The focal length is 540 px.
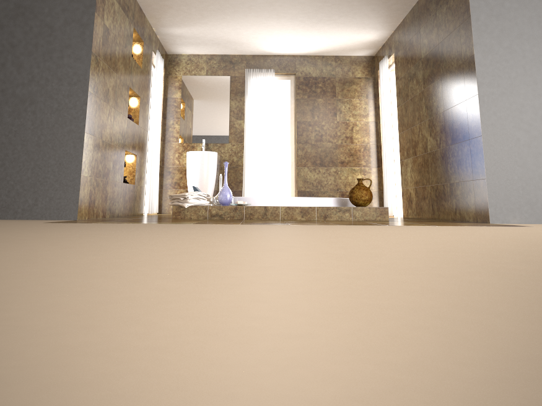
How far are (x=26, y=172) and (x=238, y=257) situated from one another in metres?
3.66

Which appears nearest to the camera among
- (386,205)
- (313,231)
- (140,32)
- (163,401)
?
(163,401)

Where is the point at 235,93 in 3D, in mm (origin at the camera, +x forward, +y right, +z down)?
(8311, -556, -1695)

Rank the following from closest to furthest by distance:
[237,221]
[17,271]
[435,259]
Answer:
1. [17,271]
2. [435,259]
3. [237,221]

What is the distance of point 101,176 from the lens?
5054mm

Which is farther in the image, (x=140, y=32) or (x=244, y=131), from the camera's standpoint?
(x=244, y=131)

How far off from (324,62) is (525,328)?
8.11 meters

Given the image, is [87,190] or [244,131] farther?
[244,131]

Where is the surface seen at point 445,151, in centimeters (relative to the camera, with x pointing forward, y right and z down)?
(546, 175, -51)

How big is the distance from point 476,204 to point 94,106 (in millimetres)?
3438

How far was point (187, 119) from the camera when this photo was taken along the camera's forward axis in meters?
8.28

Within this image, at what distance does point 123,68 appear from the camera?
5.57m

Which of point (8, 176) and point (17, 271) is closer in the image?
point (17, 271)

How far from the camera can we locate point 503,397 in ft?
1.29

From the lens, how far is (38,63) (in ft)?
14.6

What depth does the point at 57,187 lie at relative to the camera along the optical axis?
444 centimetres

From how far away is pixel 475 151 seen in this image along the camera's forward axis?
471cm

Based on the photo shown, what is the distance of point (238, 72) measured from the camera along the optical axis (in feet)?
27.3

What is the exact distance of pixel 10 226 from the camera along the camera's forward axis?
3.14 metres

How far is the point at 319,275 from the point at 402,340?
488mm

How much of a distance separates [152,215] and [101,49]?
2.55 meters

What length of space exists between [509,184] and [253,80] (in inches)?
186

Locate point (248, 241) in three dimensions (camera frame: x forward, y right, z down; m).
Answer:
(1.99, -0.08, 0.13)
